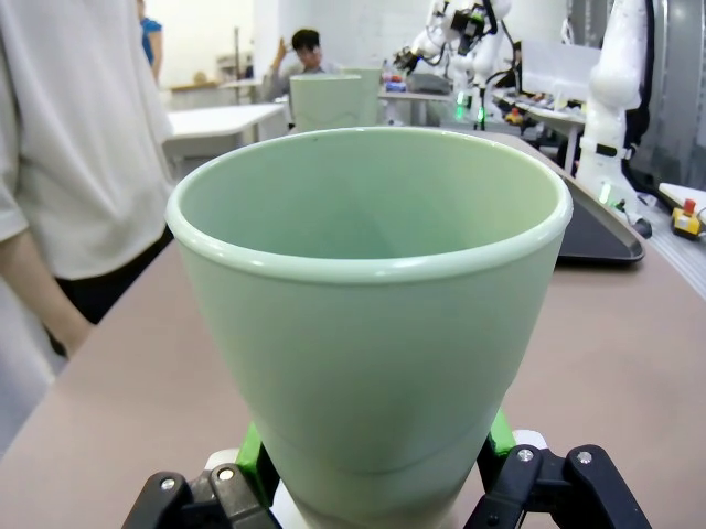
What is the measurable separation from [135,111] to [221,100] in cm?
340.7

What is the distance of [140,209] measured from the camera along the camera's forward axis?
0.54m

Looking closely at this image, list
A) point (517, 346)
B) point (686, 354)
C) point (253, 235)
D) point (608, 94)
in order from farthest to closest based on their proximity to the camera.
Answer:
point (608, 94) → point (686, 354) → point (253, 235) → point (517, 346)

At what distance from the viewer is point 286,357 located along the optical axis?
0.06m

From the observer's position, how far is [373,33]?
4.28 meters

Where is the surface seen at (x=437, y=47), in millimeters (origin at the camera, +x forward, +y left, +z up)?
(1960, -466, 1232)

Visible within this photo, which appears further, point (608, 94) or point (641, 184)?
point (641, 184)

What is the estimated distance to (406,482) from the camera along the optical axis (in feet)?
0.28

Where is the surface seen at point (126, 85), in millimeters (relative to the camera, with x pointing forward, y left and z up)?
(495, 343, 280)

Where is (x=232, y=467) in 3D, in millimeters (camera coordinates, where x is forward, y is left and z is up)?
(94, 32, -52)

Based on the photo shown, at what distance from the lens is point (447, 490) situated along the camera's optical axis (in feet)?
0.32

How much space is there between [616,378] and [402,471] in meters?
0.24

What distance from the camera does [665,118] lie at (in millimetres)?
2839

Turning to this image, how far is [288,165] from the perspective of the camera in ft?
0.35

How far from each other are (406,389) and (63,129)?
0.53 meters

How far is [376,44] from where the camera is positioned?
435.0 centimetres

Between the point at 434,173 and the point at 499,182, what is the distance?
0.02 m

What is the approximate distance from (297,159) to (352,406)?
70 millimetres

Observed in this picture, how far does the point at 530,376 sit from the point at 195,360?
0.23m

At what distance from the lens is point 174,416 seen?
0.21 metres

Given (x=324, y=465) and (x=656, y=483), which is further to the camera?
(x=656, y=483)

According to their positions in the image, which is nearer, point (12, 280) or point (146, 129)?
point (12, 280)

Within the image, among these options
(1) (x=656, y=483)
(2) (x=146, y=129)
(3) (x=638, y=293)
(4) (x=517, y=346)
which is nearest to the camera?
(4) (x=517, y=346)
